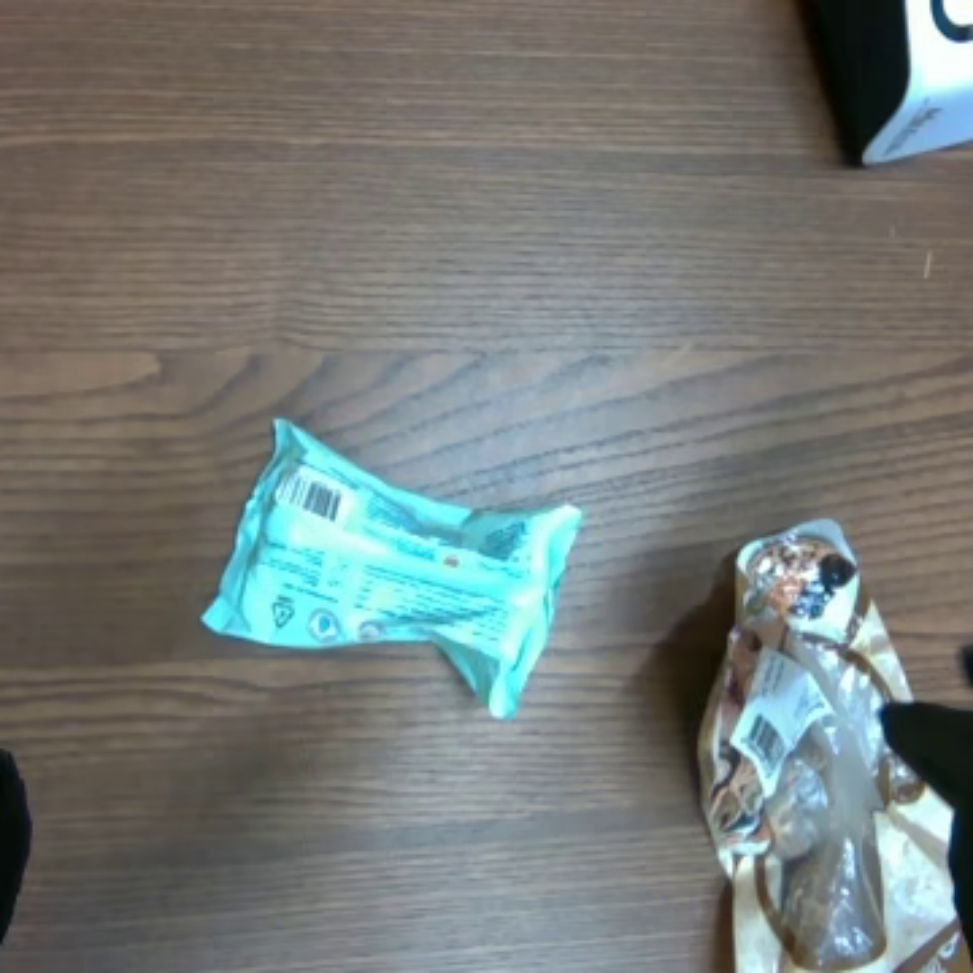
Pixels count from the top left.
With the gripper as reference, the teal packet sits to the left.
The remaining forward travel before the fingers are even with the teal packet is 21.1 centimeters.
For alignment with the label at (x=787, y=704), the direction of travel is right.
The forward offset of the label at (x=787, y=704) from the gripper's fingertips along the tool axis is 20.2 centimeters.
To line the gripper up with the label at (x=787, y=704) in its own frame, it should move 12.2 centimeters right and 15.5 centimeters down.
